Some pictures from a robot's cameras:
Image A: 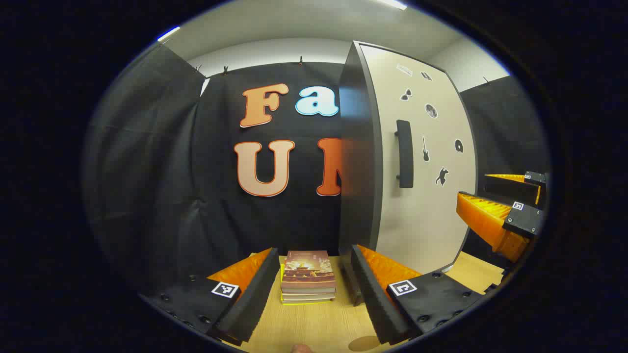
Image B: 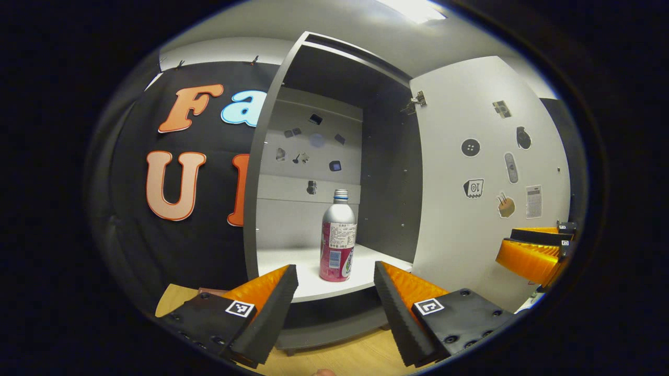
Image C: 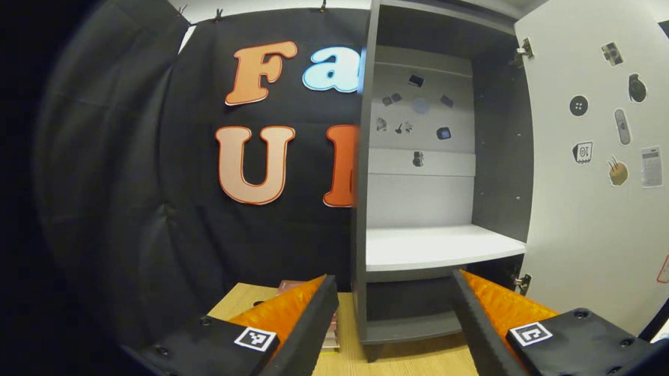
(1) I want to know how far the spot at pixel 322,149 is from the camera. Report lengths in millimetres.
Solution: 816mm
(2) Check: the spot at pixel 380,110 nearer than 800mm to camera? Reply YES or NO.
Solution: YES
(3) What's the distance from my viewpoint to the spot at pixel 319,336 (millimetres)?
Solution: 106mm
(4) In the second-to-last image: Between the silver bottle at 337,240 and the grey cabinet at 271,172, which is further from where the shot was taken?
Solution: The grey cabinet
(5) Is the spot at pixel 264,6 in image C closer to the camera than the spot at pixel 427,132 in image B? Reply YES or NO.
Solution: NO
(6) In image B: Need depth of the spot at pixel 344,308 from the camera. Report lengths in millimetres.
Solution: 381mm
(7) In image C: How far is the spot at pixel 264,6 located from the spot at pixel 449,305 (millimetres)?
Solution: 1498mm
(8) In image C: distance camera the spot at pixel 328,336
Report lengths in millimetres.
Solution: 455mm
